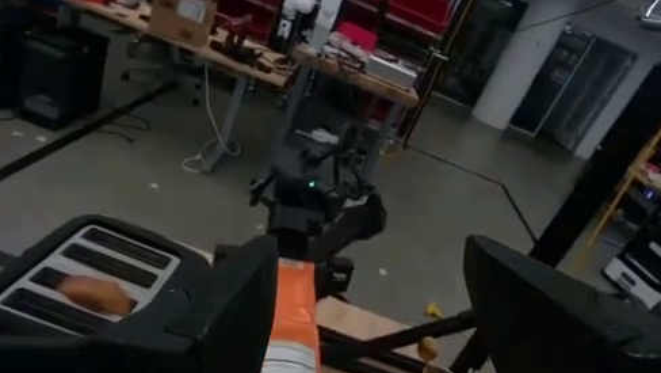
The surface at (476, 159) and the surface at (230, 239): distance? 394 cm
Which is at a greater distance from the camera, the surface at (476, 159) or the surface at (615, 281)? the surface at (476, 159)
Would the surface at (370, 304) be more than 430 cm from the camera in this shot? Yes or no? no
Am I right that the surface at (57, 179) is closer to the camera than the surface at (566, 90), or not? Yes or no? yes
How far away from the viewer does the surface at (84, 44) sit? 274 cm
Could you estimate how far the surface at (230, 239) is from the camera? 245 cm
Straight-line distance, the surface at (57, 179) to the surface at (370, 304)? 180 cm
